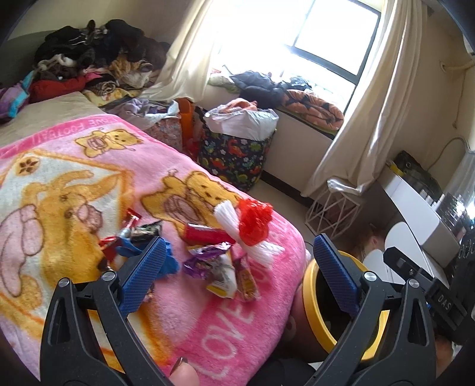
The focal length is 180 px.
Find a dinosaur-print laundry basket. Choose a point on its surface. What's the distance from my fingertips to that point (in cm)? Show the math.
Where the fingertips would meet: at (236, 236), depth ≈ 13.1 cm
Dinosaur-print laundry basket: at (233, 158), depth ≈ 123.5 cm
Ahead = object depth - fingertip depth = 123.5 - 13.1 = 110.4 cm
Right of the fingertips ≈ -2.6 cm
Down from the fingertips ≈ -24.1 cm
Distance = √(ahead² + right² + down²) = √(110.4² + (-2.6)² + (-24.1)²) = 113.0 cm
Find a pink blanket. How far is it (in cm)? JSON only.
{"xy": [89, 173], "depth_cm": 31.6}
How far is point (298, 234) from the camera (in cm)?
45.2
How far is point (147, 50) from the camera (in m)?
1.161
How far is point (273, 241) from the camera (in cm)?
37.3
